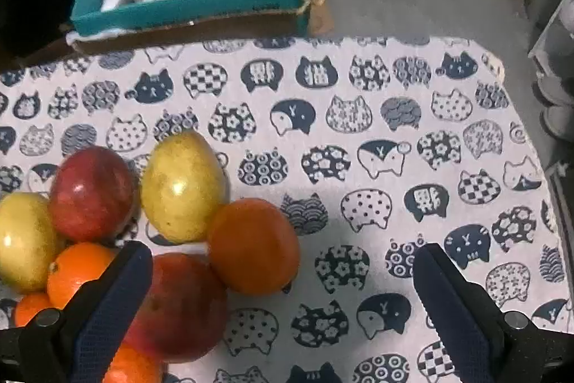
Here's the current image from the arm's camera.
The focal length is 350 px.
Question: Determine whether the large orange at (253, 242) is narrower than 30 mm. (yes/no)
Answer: No.

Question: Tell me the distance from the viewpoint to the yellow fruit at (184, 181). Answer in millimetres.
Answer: 220

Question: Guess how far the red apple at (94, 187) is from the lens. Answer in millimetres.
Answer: 211

